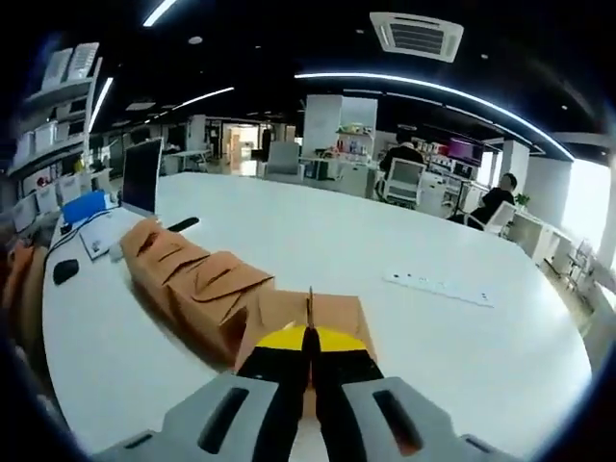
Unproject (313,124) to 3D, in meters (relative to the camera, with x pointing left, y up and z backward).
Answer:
(-0.062, 2.752, -4.690)

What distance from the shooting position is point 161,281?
19.0 cm

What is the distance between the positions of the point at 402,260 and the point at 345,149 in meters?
3.52

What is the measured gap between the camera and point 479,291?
1.104 ft

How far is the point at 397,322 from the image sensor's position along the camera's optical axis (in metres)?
0.27

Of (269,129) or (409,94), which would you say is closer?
(409,94)

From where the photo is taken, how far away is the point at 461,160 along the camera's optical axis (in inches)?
85.53

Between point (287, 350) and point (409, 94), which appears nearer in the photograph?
point (287, 350)

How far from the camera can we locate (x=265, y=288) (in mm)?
218

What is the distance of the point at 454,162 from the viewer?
2.35 m

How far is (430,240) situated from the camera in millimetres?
575

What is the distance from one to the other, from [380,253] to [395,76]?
370.0 cm

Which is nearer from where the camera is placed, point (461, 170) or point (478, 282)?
point (478, 282)

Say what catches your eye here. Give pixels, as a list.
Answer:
- held paper box [318,318]

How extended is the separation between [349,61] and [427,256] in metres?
3.58

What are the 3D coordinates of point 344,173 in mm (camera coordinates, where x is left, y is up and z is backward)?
(-504, 883, -2965)

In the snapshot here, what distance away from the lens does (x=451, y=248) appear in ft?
1.74

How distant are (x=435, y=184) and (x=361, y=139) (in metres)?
1.63
